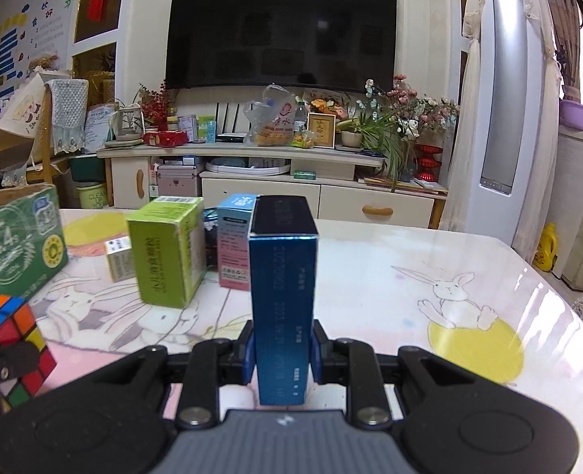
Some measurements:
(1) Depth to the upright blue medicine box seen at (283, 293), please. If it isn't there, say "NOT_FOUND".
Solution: 0.097 m
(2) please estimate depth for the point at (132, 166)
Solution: 1.279 m
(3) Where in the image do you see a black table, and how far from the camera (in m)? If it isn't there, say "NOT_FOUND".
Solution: NOT_FOUND
